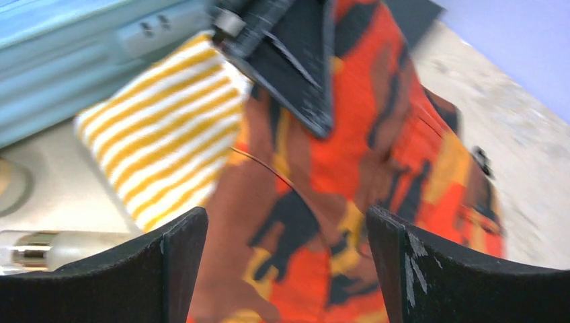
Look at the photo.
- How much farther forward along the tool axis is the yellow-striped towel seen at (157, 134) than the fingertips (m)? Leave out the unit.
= 0.114
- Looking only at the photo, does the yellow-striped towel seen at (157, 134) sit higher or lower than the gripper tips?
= higher
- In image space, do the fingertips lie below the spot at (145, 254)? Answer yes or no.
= no
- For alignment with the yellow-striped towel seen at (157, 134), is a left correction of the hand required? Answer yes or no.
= yes
